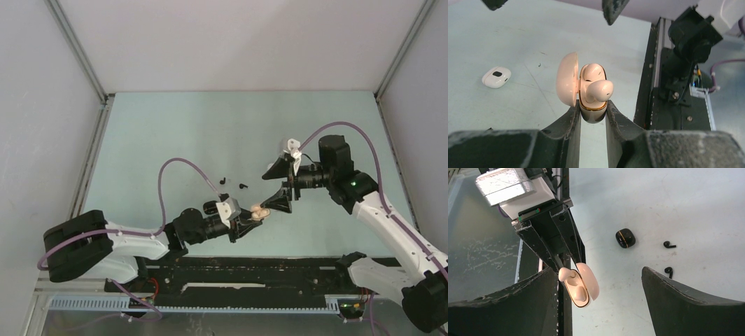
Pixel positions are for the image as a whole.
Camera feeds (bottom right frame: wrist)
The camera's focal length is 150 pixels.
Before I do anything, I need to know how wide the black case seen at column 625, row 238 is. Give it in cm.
Somewhere near 4.3 centimetres.
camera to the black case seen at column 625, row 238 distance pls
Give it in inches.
Roughly 15.3 inches.
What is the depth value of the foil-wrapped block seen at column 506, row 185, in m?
Estimated at 0.129 metres.
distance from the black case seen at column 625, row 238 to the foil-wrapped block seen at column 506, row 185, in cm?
About 30.0 centimetres apart.
